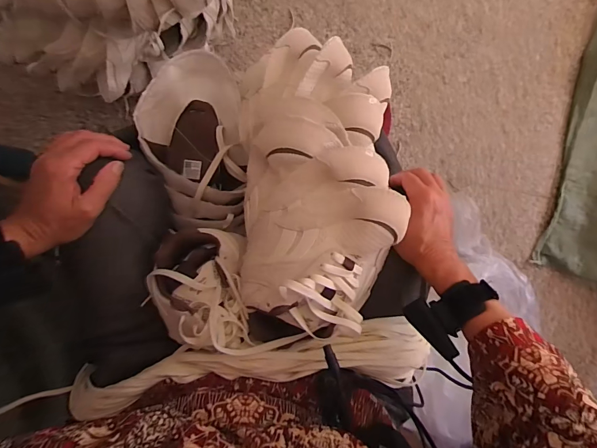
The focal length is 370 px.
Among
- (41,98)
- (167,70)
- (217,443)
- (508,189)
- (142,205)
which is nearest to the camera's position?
(217,443)

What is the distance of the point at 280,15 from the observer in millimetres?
812

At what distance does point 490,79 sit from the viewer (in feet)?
2.886

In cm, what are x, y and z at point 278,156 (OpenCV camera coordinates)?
(-2.0, -7.0, 38.1)

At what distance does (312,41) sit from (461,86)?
58.3 cm

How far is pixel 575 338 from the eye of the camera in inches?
37.78

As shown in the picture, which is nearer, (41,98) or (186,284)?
(186,284)

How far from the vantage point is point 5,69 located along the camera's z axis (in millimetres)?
716

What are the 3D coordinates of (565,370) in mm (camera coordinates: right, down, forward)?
(229, 126, 314)

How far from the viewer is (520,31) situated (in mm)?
874

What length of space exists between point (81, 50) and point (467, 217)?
79.1cm

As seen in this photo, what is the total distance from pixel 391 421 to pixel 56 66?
2.466 feet

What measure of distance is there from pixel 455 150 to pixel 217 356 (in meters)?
0.749

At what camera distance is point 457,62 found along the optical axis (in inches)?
34.34

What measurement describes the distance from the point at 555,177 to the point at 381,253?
750 mm

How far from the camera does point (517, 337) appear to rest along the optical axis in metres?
0.336

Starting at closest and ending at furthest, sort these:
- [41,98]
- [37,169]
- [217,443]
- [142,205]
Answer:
[217,443] < [37,169] < [142,205] < [41,98]

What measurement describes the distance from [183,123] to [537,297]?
944mm

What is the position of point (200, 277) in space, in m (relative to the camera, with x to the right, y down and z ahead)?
(-0.111, 0.060, 0.416)

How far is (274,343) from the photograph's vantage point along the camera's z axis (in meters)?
0.420

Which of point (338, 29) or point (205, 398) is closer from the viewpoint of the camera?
point (205, 398)

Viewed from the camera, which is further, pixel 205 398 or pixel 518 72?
pixel 518 72

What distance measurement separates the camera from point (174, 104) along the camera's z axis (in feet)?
1.634
